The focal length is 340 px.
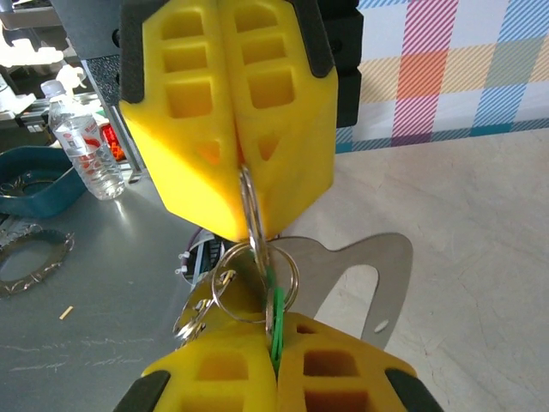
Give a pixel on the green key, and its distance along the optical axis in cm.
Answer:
[274,322], 7.8 cm

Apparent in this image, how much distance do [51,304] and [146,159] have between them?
0.525 meters

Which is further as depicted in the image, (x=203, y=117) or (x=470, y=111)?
(x=470, y=111)

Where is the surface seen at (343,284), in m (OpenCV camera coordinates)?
(0.099, 0.105, 0.456)

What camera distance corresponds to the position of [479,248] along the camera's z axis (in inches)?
18.58

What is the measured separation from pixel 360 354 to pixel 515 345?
410 millimetres

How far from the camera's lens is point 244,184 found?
6.5cm

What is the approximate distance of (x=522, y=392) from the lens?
0.334 meters

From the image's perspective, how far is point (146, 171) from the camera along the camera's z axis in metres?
0.735

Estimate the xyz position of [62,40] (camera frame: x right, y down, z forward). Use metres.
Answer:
(-0.606, -0.484, 0.971)

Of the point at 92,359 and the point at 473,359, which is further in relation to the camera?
the point at 92,359

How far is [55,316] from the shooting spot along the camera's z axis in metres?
0.473

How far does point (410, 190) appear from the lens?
585 mm

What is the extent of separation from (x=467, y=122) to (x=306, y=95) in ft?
2.595

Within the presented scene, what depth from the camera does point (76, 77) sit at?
3.331ft

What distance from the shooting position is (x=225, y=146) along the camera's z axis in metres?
0.070

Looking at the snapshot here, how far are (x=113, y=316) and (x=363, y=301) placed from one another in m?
0.338

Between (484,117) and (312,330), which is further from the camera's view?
(484,117)

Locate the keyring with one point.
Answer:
(293, 297)
